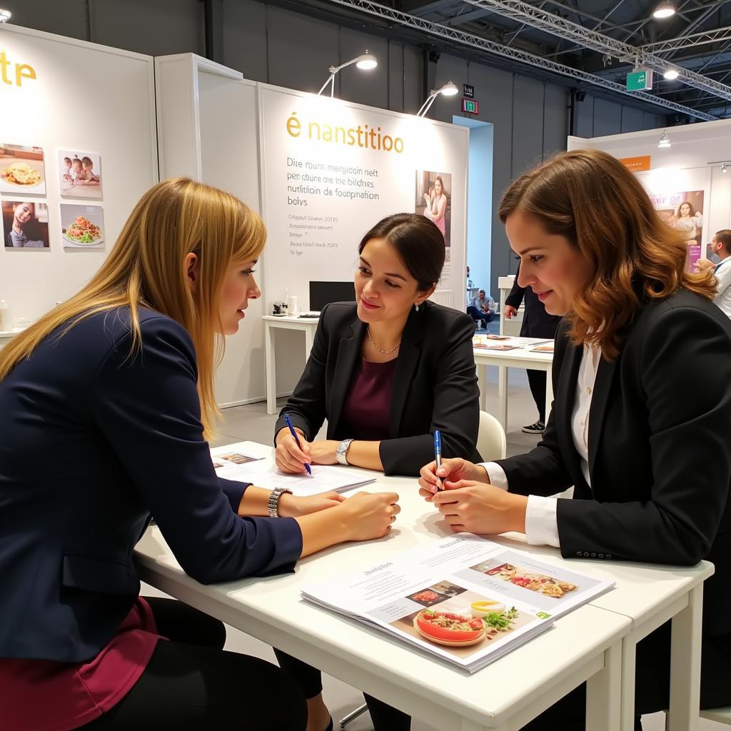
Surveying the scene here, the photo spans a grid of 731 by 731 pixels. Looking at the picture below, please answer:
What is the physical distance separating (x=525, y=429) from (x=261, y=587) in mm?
4787

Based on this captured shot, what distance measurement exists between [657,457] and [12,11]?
6.38 m

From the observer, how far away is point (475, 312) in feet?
38.3

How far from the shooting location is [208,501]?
1.11 meters

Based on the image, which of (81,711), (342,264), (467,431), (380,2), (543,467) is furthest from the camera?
(380,2)

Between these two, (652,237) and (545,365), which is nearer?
(652,237)

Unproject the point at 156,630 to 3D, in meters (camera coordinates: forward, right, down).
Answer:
(1.40, -0.42, 0.53)

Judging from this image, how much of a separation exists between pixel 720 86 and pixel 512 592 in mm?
13198

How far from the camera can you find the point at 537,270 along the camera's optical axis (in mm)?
1429

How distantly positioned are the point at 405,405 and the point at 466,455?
24 cm

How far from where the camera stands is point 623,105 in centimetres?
1354

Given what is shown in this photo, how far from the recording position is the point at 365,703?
2092 millimetres

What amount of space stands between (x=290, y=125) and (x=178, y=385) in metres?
5.94

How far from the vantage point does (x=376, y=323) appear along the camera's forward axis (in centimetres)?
216

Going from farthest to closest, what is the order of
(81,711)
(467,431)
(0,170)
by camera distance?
1. (0,170)
2. (467,431)
3. (81,711)

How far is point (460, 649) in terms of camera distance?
0.91m

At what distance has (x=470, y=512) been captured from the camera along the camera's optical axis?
1.31 m

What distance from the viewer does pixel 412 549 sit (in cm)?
127

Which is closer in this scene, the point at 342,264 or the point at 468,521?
the point at 468,521

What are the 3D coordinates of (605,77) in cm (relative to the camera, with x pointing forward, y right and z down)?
(1211, 419, -502)

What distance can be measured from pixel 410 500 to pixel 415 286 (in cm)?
75

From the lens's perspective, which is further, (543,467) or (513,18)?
(513,18)

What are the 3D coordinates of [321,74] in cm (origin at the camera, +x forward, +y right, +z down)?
(829, -52, -347)
